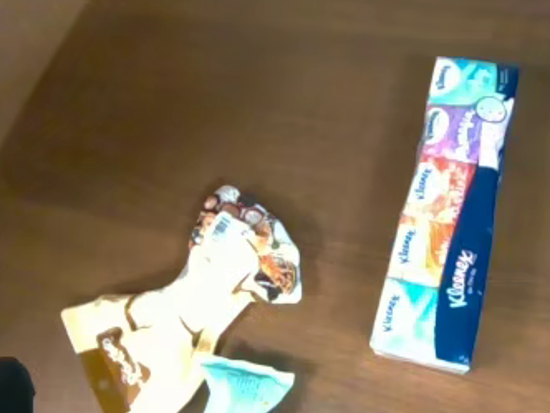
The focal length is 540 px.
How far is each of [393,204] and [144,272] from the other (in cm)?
24.9

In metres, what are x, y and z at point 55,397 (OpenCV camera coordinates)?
(-0.197, 0.173, 0.515)

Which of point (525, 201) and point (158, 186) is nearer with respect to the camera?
point (525, 201)

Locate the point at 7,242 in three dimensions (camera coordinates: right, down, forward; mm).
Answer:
(-285, 39, 611)

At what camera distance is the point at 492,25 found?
21.33 inches

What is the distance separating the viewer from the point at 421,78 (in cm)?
54.1

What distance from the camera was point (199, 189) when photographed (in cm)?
56.4

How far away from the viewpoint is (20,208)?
2.056ft

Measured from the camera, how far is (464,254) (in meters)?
0.396

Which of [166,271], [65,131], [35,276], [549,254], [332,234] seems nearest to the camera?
[549,254]

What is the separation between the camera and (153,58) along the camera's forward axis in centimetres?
66.9

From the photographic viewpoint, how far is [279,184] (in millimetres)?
538

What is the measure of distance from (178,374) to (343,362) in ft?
0.456

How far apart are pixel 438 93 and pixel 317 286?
20.1 centimetres

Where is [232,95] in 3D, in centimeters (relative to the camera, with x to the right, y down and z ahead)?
(-4.5, -12.4, 60.5)

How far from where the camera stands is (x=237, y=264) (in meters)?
0.472

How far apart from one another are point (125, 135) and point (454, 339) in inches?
16.80

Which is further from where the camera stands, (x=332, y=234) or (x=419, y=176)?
(x=332, y=234)

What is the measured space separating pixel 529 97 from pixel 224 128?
314mm

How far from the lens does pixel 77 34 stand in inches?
28.78

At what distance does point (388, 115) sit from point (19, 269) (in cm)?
41.4

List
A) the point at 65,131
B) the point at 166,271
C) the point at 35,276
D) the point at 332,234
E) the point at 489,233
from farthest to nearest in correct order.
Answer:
1. the point at 65,131
2. the point at 35,276
3. the point at 166,271
4. the point at 332,234
5. the point at 489,233

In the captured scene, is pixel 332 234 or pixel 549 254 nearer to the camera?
pixel 549 254
